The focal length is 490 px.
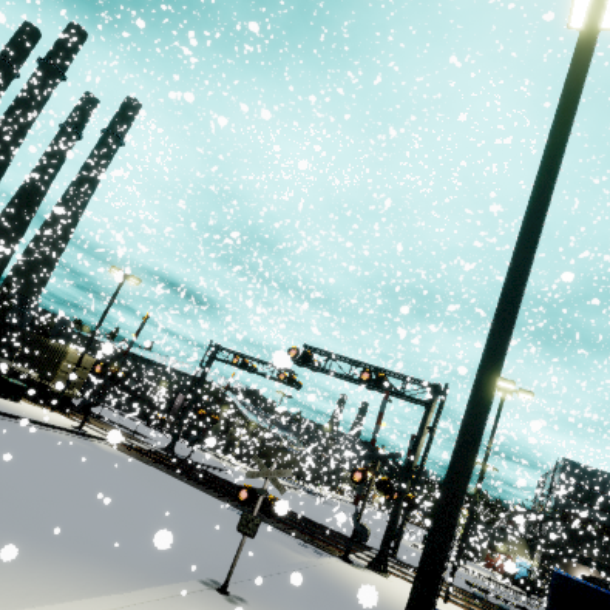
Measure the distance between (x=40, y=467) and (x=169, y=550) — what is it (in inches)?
242

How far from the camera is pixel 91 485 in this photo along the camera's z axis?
1640cm

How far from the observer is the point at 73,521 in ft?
38.7

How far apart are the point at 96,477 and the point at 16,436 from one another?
14.0 feet

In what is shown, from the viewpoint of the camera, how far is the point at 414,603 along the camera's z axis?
353cm

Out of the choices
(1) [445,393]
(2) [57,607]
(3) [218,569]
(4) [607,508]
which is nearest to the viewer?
(2) [57,607]

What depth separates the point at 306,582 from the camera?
557 inches

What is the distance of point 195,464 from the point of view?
38.3 metres

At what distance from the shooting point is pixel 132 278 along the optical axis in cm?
3282

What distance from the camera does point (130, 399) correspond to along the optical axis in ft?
223

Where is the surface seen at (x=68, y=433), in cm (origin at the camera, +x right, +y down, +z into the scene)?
(-1254, 683, 2602)

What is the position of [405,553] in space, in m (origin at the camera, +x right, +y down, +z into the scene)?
(7.17, 17.85, 35.08)

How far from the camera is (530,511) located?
53.7m

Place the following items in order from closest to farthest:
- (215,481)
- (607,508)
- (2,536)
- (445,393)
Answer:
(2,536) → (445,393) → (215,481) → (607,508)

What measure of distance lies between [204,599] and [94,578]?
208 centimetres

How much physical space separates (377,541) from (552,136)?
39.7 m

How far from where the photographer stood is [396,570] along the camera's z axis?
2437 centimetres

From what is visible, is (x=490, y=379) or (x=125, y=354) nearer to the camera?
(x=490, y=379)

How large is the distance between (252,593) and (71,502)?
578 cm

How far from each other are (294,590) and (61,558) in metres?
6.19

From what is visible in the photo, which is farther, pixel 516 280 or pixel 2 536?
pixel 2 536

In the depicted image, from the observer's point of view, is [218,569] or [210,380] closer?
[218,569]

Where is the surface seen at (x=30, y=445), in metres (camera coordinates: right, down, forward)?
(-10.55, 5.42, 18.80)
